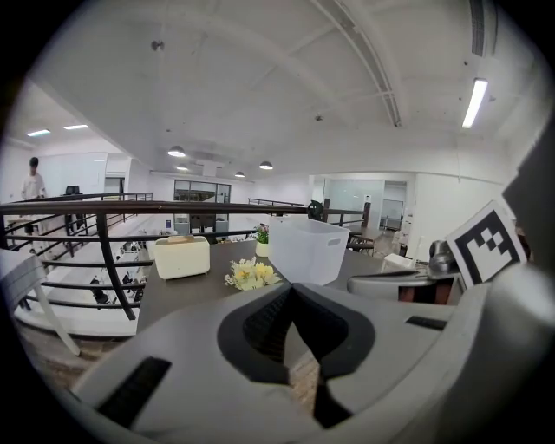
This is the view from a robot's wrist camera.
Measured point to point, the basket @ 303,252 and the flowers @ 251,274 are 184mm apart.
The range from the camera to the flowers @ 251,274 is 389mm.
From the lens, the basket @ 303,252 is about 418mm away.
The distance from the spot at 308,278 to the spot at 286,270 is 106mm.
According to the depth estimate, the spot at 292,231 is 462mm from the camera.
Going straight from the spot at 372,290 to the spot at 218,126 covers 4924mm.
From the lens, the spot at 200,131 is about 3387mm away.
